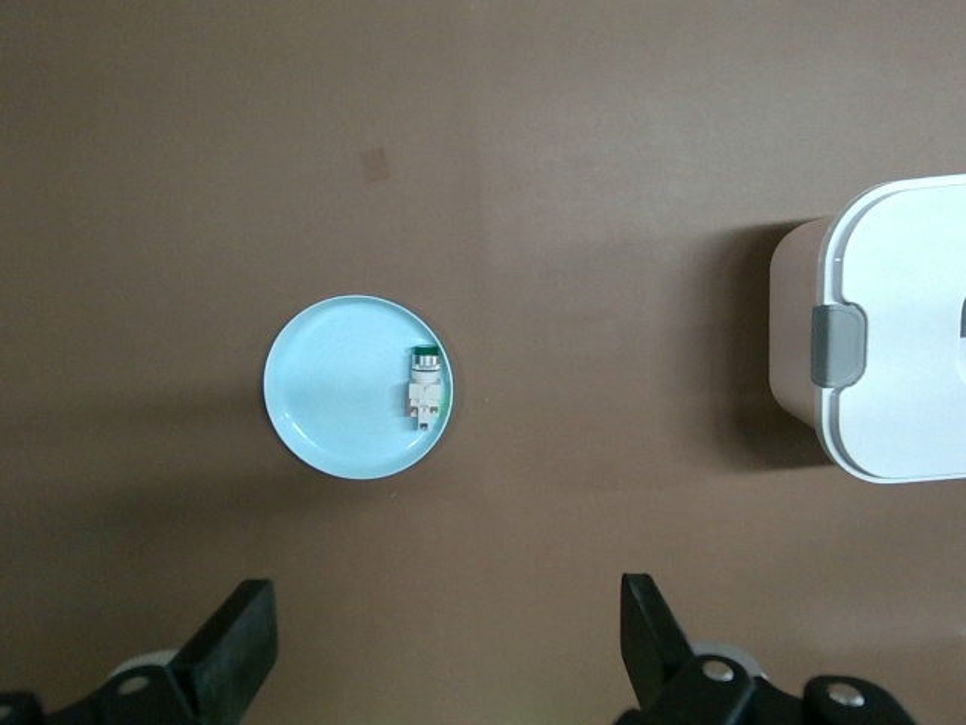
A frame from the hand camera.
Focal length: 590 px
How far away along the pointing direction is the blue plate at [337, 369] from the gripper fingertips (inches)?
Approximately 16.8 in.
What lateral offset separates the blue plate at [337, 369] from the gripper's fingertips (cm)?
Left 14.1 cm.
